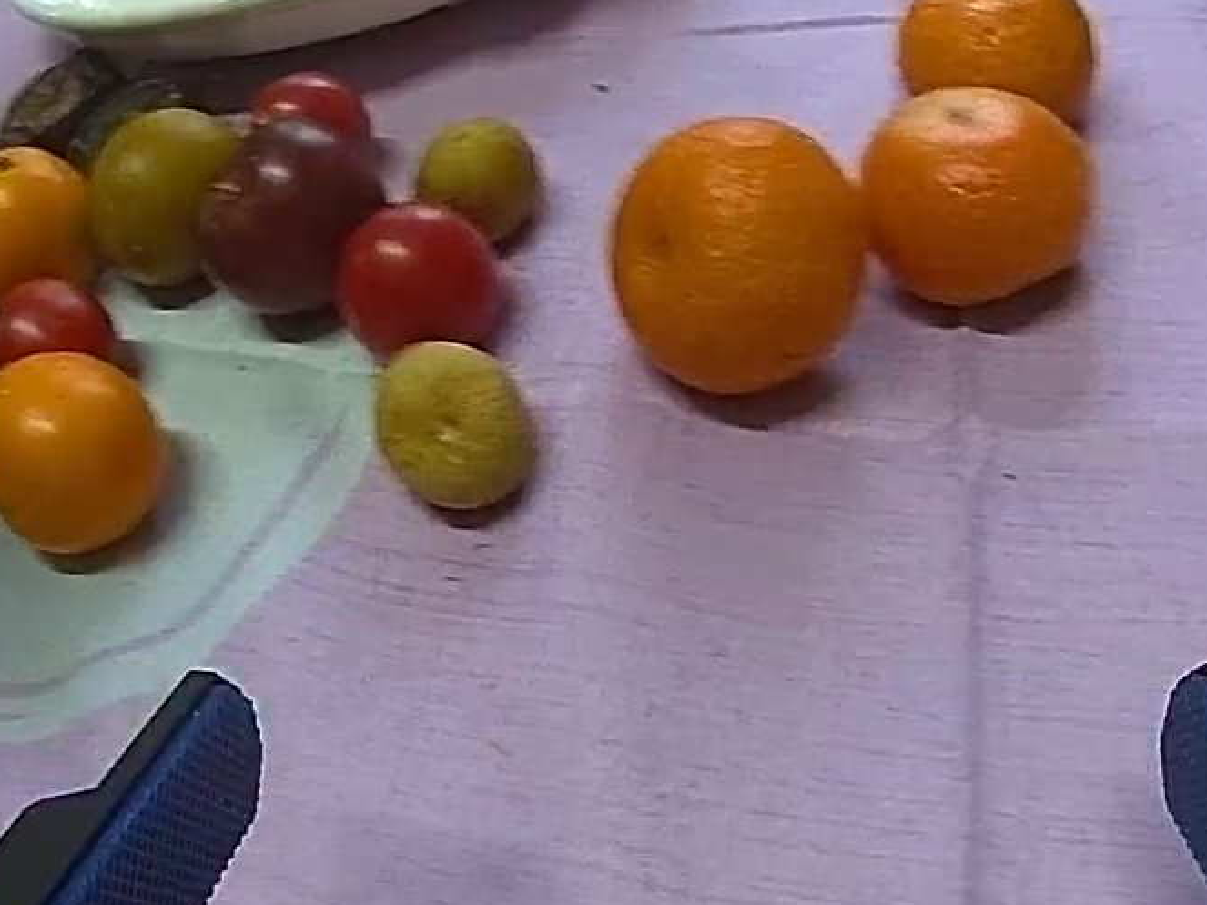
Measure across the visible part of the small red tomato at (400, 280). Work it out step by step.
Actual size ≈ 3.0 cm
Opposite edges: (337, 287), (500, 269)
Apparent size = √((500 − 337)² + (287 − 269)²) = 164 px
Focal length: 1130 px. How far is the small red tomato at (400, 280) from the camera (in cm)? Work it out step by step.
Depth = focal length × actual size / apparent size = 1130 × 3.0 / 164 = 20.7 cm
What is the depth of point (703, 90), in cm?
25.9
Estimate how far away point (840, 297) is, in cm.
17.5
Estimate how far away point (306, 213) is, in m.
0.20
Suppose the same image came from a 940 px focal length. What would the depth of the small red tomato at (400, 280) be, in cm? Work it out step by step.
Depth = focal length × actual size / apparent size = 940 × 3.0 / 164 = 17.2 cm
